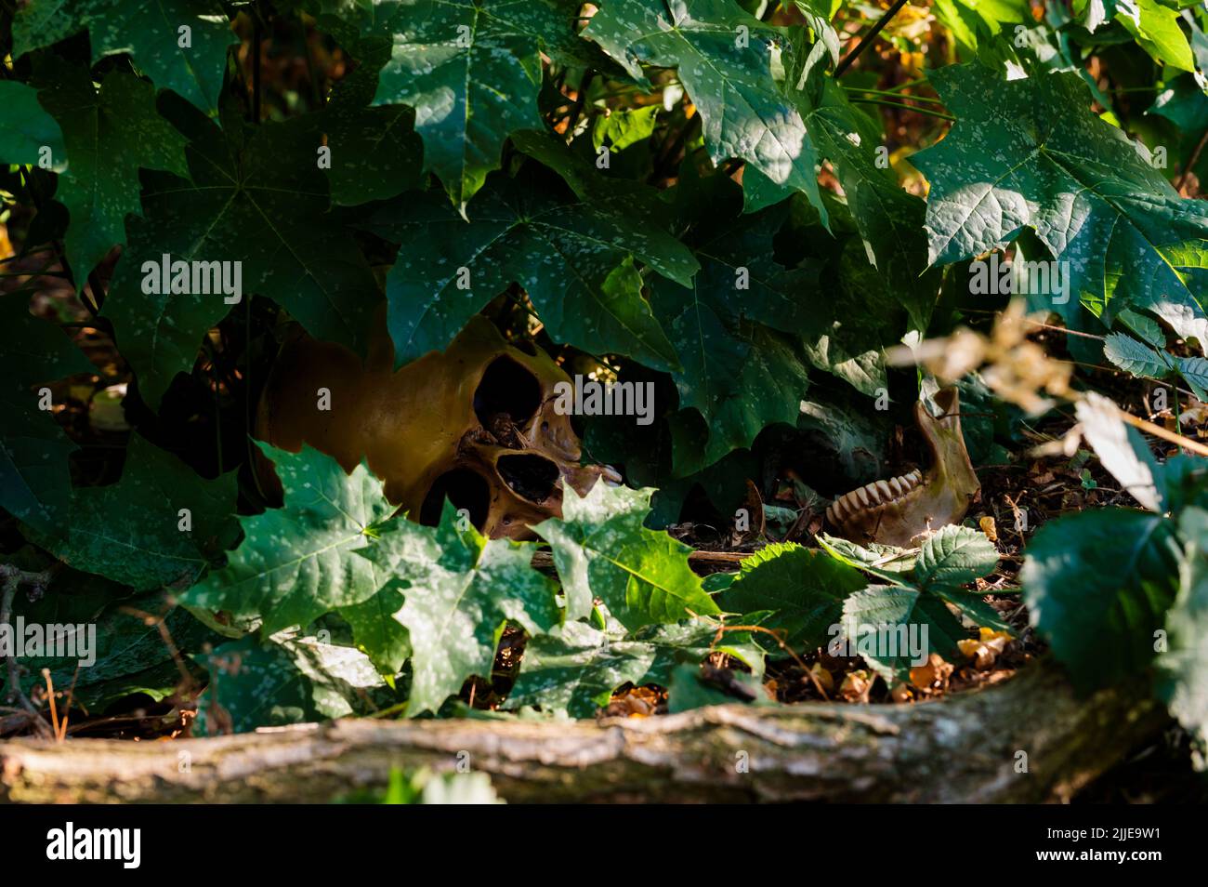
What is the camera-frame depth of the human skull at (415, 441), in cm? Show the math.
Edges: (293, 336), (588, 494)
Physical span parallel to the image plane: about 15.7 cm
Apparent span = sqrt((588 - 293)^2 + (494 - 336)^2) = 335 px
Focal length: about 3340 px
Depth = focal length * physical span / apparent span = 3340 * 15.7 / 335 = 156.5 cm
